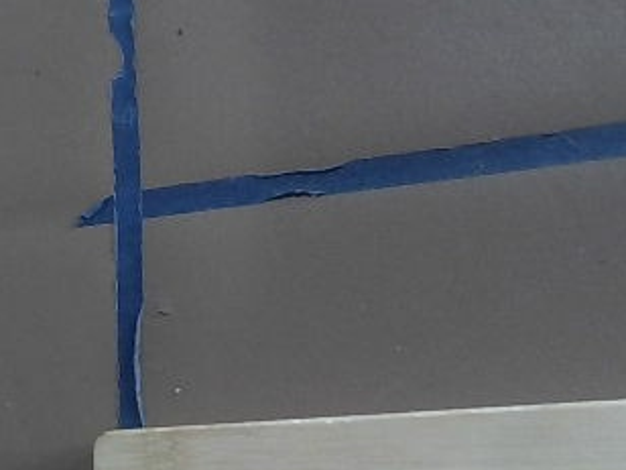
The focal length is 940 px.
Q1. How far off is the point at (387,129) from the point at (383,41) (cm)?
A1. 2.9cm

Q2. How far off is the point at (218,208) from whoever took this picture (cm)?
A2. 30.9cm

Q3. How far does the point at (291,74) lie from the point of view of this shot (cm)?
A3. 31.3cm

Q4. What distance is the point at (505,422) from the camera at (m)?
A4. 0.261m

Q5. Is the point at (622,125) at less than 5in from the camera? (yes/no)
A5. No

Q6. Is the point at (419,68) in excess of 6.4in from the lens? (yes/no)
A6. Yes

